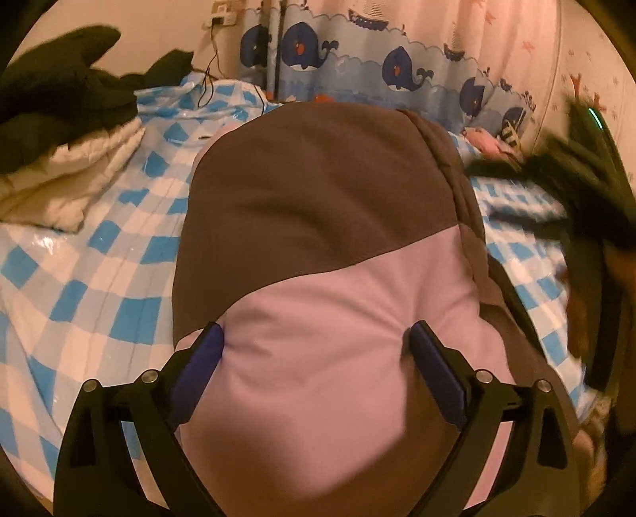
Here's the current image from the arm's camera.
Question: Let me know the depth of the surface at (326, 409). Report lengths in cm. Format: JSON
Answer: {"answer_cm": 8.6}

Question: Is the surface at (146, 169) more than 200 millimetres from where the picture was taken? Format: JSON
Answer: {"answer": true}

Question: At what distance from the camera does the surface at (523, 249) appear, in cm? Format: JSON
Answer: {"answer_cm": 41.7}

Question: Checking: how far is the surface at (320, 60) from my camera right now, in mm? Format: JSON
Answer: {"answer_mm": 801}

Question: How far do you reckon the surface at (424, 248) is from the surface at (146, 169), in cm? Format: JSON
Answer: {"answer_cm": 51.9}

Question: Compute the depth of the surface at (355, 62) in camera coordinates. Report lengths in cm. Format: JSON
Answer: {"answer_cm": 80.1}

